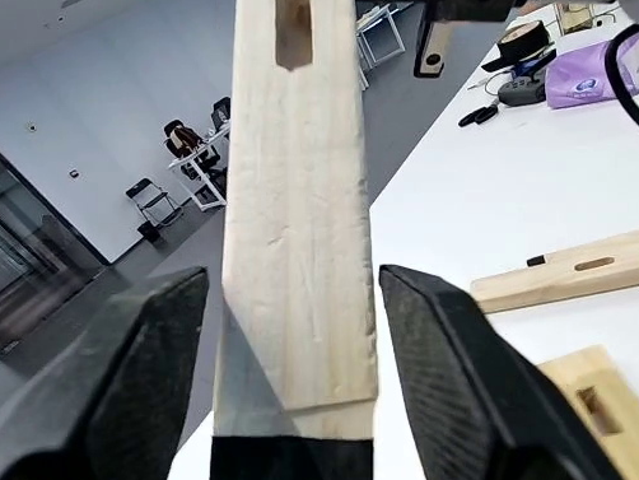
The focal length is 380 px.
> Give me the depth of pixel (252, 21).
0.120 metres.
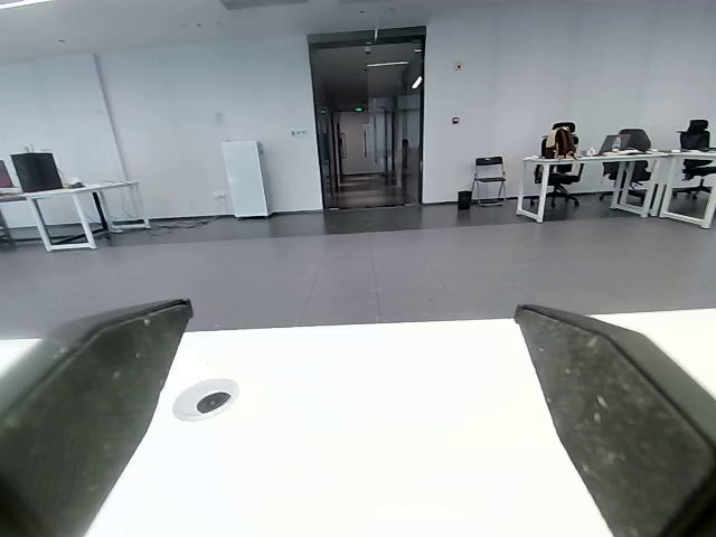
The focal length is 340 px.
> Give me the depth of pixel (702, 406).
0.049 metres.
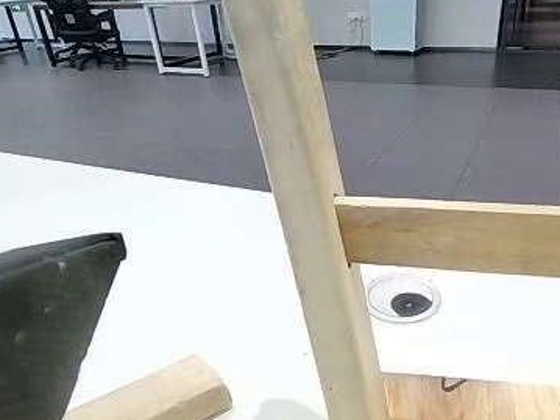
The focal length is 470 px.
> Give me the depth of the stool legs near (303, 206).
0.162 metres.
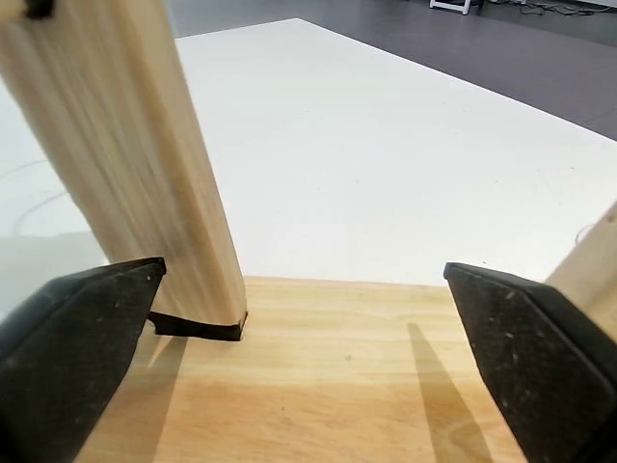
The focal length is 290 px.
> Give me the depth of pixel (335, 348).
0.120 metres.
